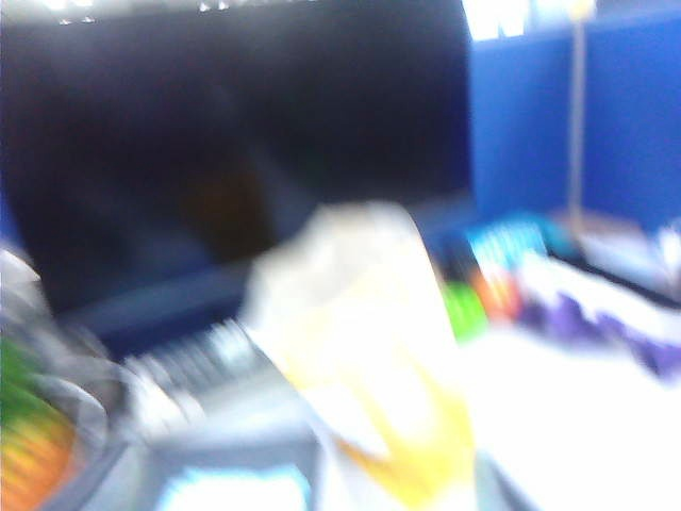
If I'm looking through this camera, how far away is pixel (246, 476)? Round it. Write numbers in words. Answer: forty-seven centimetres
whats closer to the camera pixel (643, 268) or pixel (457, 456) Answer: pixel (457, 456)
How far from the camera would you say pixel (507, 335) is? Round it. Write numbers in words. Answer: seventy-one centimetres
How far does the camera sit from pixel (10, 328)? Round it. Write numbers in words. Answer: fifty-seven centimetres
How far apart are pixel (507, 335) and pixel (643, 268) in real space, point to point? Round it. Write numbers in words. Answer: twenty-two centimetres
